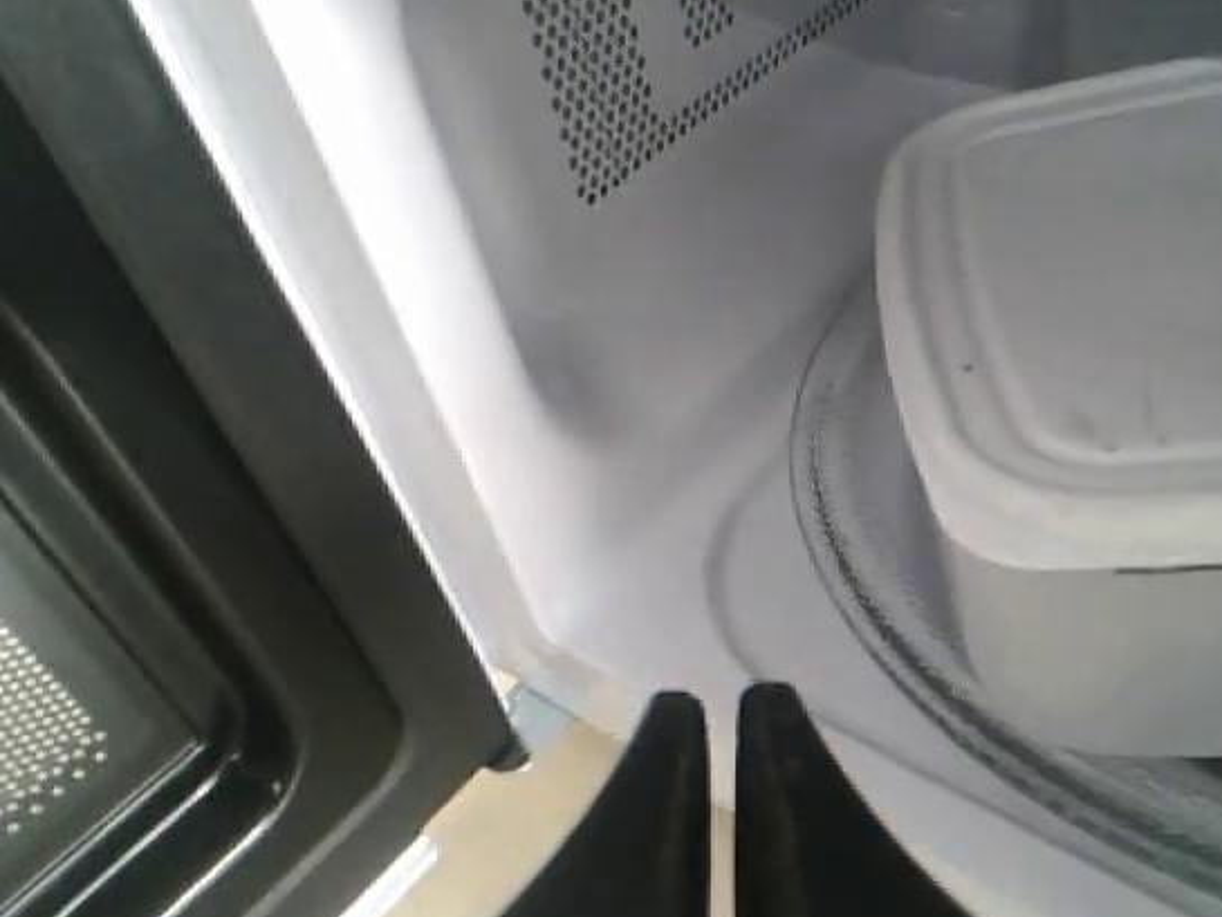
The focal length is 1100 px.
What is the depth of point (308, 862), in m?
0.24
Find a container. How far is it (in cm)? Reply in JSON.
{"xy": [1158, 274], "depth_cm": 18.7}
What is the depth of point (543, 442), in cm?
24.5
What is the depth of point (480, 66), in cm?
21.4
